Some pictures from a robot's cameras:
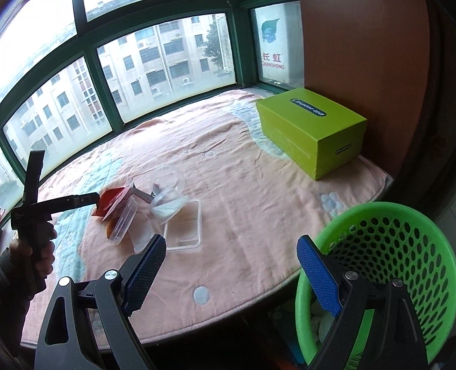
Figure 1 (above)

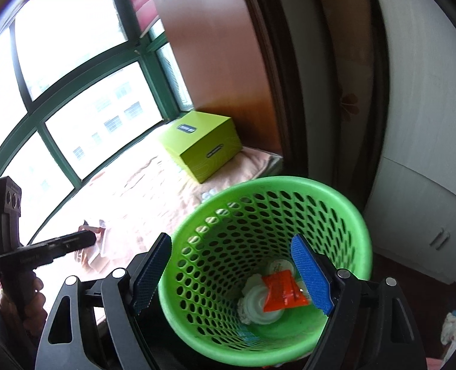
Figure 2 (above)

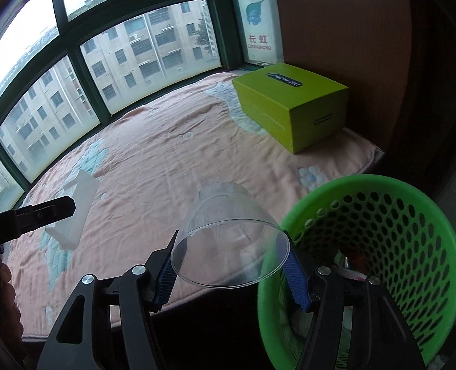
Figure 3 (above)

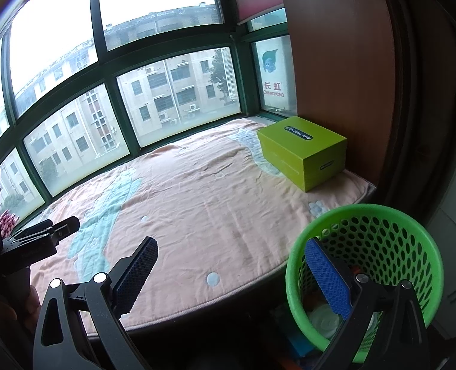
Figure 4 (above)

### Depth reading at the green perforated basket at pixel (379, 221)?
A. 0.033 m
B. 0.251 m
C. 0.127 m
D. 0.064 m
B

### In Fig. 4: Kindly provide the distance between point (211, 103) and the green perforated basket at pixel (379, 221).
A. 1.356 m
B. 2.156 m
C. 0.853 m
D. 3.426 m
C

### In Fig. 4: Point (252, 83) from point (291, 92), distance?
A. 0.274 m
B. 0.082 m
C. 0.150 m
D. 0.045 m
A

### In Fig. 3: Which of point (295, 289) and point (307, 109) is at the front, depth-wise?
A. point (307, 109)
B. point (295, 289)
B

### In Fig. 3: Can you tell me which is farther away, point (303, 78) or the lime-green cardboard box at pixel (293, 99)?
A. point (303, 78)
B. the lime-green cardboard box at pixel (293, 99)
A

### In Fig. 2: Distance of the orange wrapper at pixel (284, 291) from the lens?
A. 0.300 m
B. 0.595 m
A

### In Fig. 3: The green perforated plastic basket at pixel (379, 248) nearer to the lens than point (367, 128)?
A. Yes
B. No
A

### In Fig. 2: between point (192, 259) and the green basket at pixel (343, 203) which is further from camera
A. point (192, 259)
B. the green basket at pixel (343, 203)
A

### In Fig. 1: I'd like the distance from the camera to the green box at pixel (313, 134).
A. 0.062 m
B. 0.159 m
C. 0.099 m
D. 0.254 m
D

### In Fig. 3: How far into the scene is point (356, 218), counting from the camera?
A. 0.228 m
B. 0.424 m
A

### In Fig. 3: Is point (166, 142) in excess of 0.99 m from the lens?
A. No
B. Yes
A

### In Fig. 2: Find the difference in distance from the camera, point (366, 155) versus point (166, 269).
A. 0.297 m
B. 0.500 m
A

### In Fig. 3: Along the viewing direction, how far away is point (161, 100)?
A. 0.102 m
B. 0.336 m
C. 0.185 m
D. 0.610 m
D

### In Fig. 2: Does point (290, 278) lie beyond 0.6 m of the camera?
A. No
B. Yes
A

